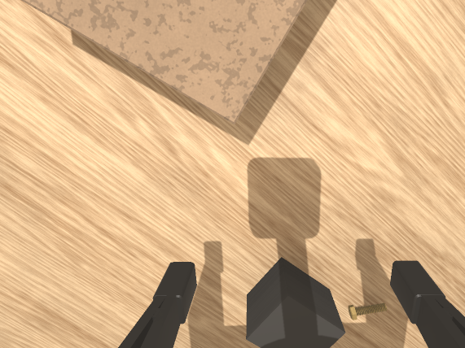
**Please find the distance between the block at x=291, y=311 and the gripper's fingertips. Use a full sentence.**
Measured at the fingertips, my distance to the block at x=291, y=311 is 5.2 cm.

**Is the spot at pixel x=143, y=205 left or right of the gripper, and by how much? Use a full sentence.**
Taken left-right from the claw, the spot at pixel x=143, y=205 is located 8.3 cm left.

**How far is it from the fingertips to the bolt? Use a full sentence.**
The distance from the fingertips to the bolt is 10.8 cm.

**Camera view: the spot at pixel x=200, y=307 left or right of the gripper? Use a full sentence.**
For alignment with the spot at pixel x=200, y=307, the direction of travel is left.

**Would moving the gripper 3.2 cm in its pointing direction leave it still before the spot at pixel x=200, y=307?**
Yes.

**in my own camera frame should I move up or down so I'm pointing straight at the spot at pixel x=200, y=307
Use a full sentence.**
To be aimed dead at the spot at pixel x=200, y=307, I should move in my camera view down.

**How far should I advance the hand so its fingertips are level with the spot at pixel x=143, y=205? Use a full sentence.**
For the fingertips to be even with the spot at pixel x=143, y=205, the arm must advance 5.4 cm.

